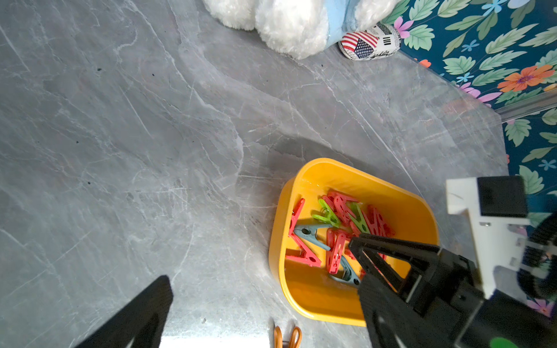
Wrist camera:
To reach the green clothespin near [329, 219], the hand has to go right.
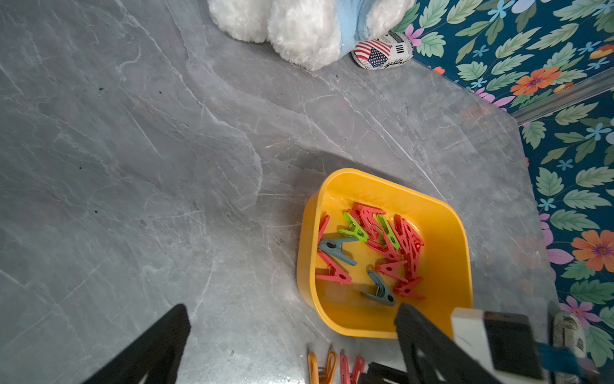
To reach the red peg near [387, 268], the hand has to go right.
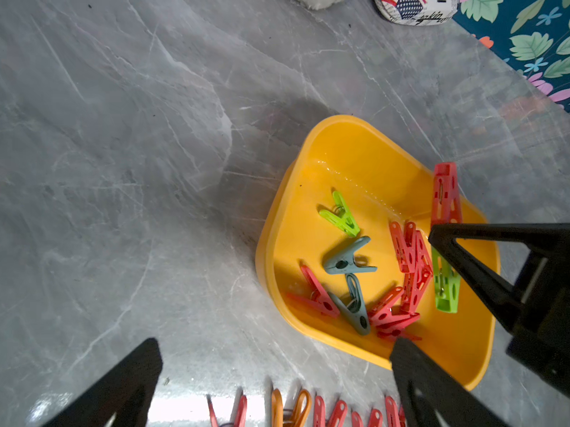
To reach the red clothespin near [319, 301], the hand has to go right.
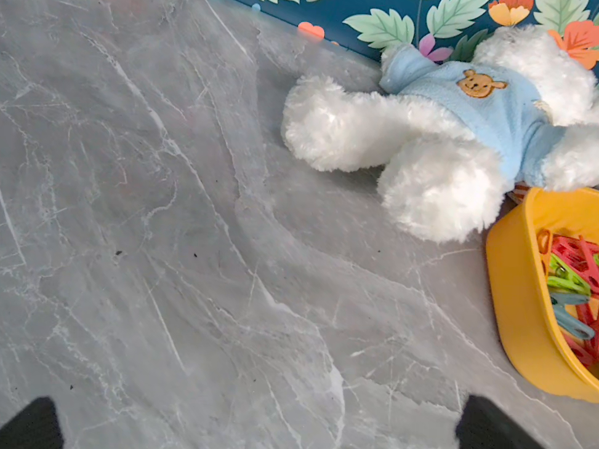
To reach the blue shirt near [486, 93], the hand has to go right.
